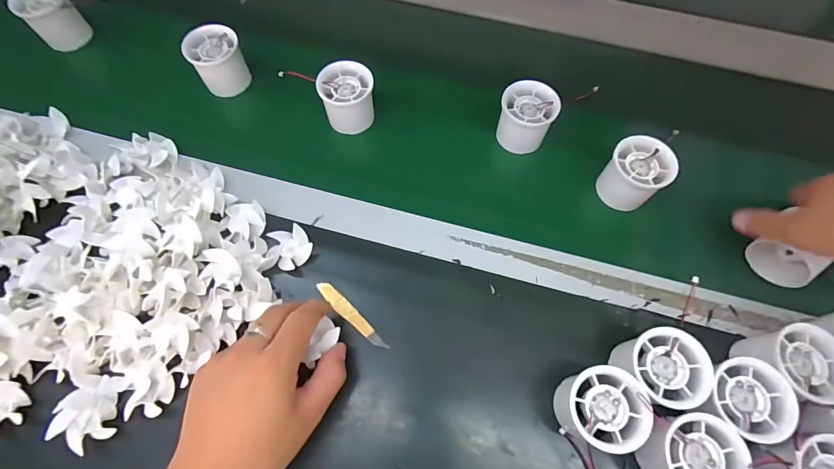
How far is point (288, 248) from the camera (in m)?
0.38
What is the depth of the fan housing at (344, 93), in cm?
43.5
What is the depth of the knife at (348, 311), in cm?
36.3
